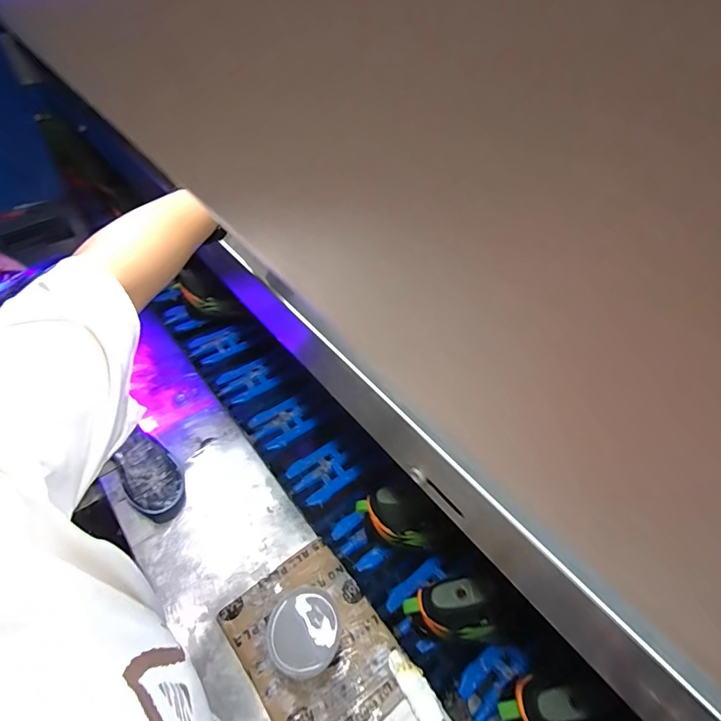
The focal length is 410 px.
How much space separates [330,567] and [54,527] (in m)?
0.473

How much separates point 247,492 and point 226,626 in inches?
7.70

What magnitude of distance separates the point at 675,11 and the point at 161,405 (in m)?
0.902

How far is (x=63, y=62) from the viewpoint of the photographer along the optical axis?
1132 mm

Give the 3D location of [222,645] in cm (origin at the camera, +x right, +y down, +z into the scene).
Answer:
(-18.8, 38.9, 56.3)

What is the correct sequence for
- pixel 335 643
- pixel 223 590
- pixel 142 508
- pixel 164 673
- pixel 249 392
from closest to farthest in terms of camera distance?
1. pixel 164 673
2. pixel 335 643
3. pixel 223 590
4. pixel 142 508
5. pixel 249 392

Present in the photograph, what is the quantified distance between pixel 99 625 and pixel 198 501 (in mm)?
491

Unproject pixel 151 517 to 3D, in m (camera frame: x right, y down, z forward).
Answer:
(-0.338, 0.254, 0.669)

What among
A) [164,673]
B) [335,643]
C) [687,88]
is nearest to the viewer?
[164,673]

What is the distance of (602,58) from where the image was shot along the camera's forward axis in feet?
1.165

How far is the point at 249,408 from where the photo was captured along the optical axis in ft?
2.898

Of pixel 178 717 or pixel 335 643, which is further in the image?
pixel 335 643

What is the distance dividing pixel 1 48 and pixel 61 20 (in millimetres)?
203

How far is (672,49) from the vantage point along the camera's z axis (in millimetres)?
345

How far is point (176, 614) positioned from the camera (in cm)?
57.9

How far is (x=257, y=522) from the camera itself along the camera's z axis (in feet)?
2.221

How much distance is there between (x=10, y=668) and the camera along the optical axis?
0.196 meters

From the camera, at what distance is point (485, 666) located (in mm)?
600

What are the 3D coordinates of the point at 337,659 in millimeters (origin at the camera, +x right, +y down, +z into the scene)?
(-32, 405, 558)

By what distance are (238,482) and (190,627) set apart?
0.713 ft

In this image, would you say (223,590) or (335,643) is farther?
(223,590)

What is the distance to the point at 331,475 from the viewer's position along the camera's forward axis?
784mm

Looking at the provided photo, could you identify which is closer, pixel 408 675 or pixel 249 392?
pixel 408 675
